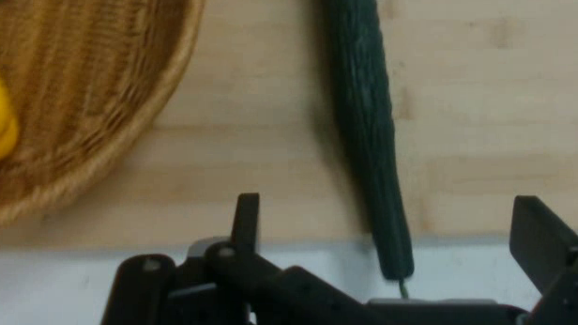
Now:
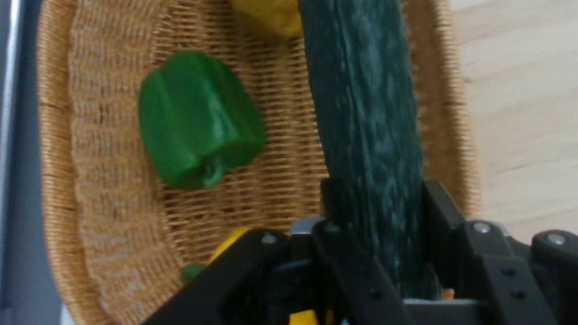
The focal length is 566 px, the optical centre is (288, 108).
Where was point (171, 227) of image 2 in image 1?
out of view
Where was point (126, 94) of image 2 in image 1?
out of view
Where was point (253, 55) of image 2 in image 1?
out of view
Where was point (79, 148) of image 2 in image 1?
out of view
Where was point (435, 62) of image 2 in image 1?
out of view
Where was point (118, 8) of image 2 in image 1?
out of view
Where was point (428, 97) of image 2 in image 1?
out of view
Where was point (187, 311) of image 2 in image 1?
on the gripper
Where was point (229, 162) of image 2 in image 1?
out of view
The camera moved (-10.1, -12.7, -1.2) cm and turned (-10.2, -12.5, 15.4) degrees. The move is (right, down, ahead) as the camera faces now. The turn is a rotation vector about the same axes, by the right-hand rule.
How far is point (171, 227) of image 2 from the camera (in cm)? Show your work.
Match in image 1: out of view, so can't triangulate
Estimated depth ~ 40.8 cm
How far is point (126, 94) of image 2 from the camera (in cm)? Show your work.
Match in image 1: out of view, so can't triangulate
Estimated depth ~ 42.5 cm
